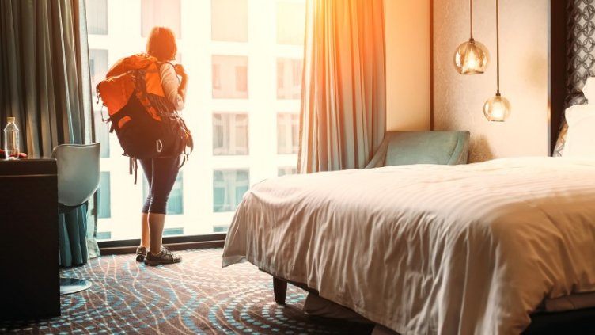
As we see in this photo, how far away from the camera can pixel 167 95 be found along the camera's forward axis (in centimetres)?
379

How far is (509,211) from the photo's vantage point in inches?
60.8

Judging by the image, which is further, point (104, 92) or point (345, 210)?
point (104, 92)

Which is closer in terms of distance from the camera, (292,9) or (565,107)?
(565,107)

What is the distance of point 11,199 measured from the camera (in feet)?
8.81

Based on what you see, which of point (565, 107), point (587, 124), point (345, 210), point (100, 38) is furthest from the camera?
point (100, 38)

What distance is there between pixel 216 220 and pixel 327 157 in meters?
1.10

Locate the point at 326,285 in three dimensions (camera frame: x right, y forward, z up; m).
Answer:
(0.10, 2.13, -0.40)

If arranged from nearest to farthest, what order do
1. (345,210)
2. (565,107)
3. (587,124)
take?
(345,210), (587,124), (565,107)

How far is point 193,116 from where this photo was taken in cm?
498

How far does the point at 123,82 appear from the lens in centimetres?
367

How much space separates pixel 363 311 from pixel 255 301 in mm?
1164

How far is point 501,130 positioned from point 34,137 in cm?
313

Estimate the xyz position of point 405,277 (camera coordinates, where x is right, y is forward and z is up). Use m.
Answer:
(0.30, 1.75, -0.31)

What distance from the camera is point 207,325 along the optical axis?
260 cm

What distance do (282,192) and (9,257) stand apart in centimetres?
121

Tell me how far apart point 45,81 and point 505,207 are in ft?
10.6

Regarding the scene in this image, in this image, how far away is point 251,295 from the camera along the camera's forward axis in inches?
123

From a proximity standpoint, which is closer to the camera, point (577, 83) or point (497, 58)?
point (577, 83)

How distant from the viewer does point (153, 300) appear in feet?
9.96

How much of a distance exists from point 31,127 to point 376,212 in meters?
2.77

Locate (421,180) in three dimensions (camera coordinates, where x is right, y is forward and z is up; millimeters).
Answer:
(436, 2195, -47)

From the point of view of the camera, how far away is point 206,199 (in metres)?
5.14
